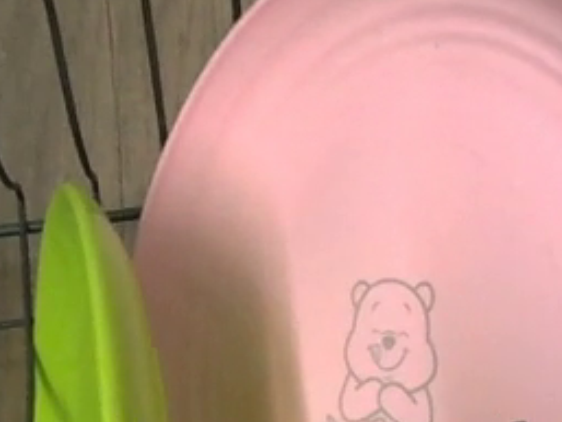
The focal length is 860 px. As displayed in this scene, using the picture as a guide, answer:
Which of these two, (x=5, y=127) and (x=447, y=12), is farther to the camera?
(x=5, y=127)

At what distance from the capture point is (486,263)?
0.602 feet

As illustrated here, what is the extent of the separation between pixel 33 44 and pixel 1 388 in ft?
0.49

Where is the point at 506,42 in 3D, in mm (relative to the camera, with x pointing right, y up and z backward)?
(47, 35, -176)

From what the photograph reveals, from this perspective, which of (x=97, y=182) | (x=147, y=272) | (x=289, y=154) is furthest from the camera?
(x=97, y=182)

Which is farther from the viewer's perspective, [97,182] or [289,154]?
[97,182]

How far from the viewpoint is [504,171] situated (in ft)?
0.59

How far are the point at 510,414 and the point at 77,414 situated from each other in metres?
0.15

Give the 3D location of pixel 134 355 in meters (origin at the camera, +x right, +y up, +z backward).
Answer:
(-0.029, -0.029, -0.174)

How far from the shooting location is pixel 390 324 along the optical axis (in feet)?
0.67

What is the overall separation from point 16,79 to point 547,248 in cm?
26.5

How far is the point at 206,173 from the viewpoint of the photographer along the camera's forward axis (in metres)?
0.25

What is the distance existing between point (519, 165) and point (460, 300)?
0.110 ft

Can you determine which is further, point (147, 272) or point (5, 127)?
point (5, 127)

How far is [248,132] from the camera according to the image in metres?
0.24

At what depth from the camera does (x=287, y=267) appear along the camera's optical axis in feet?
0.77

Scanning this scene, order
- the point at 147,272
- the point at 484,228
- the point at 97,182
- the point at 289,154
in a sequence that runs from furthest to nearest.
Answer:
1. the point at 97,182
2. the point at 147,272
3. the point at 289,154
4. the point at 484,228

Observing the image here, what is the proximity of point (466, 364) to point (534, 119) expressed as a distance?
0.180 ft

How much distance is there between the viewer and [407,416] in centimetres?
19.8

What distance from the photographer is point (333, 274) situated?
22.2cm

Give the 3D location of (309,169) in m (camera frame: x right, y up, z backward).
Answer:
(0.008, 0.011, -0.229)

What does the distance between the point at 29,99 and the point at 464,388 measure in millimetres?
244

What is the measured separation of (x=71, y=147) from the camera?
353 millimetres
